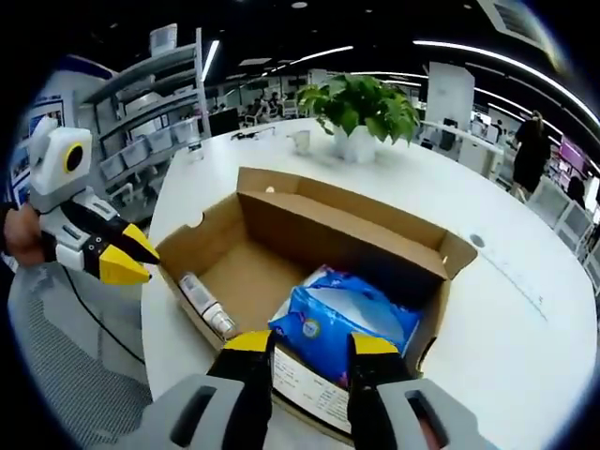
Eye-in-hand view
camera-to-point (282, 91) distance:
4768mm
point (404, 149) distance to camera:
764mm
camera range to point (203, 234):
251mm
